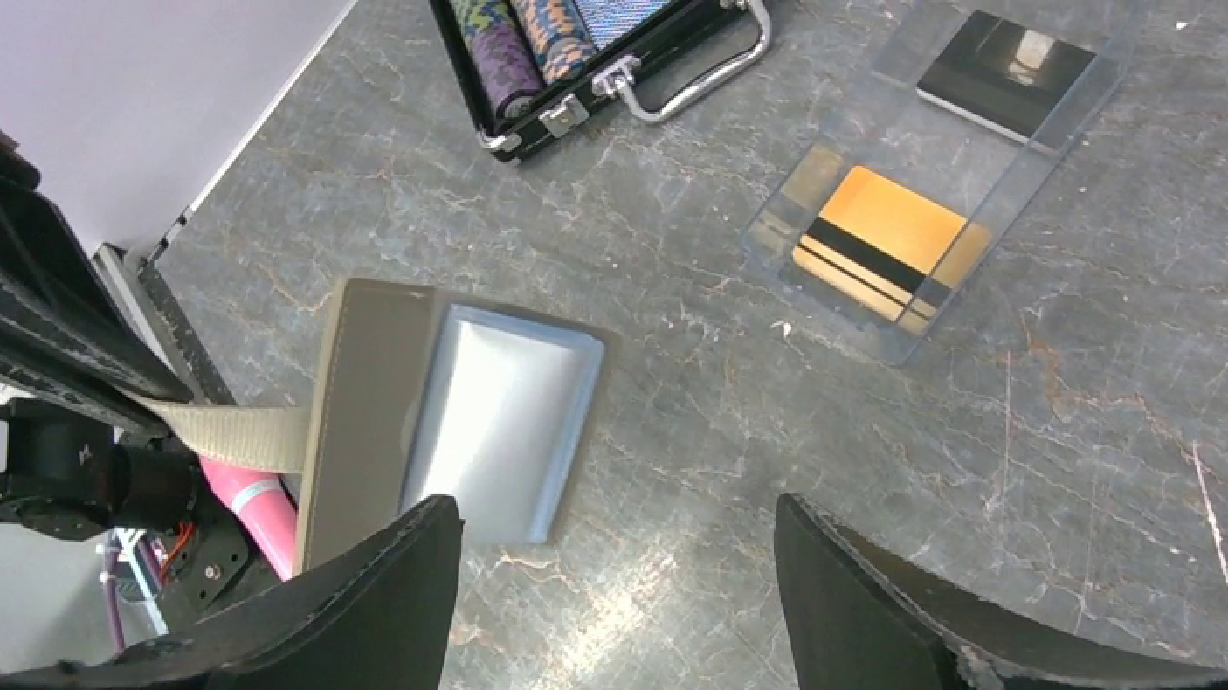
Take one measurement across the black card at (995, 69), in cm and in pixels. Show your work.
Actual span ≈ 6.9 cm
Endpoints: (946, 47), (1060, 99)
Span in the image = √((1060 - 946)² + (99 - 47)²) = 125 px
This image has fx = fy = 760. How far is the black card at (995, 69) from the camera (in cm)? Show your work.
Depth = focal length · actual span / span in the image = 760 · 6.9 / 125 = 42.0 cm
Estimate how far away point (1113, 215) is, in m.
0.38
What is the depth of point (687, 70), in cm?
50.1
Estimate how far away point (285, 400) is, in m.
0.59
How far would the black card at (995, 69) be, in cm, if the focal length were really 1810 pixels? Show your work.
Depth = focal length · actual span / span in the image = 1810 · 6.9 / 125 = 99.9 cm
